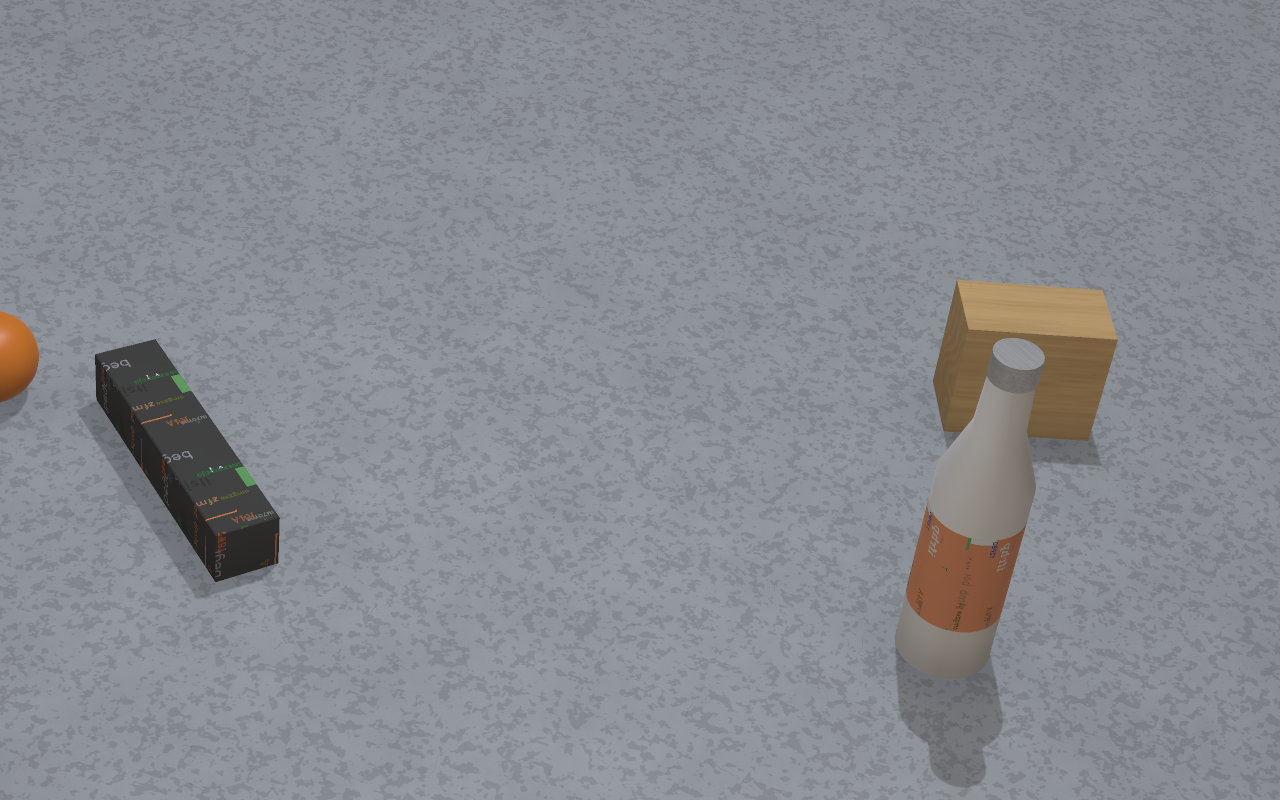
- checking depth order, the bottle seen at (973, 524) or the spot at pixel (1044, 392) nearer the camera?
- the bottle seen at (973, 524)
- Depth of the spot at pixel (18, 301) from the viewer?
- 5.6 feet
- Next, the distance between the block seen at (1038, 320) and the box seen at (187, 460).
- 1.9 feet
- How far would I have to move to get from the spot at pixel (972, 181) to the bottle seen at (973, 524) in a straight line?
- 1.9 feet
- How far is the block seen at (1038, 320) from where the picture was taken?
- 5.5 feet
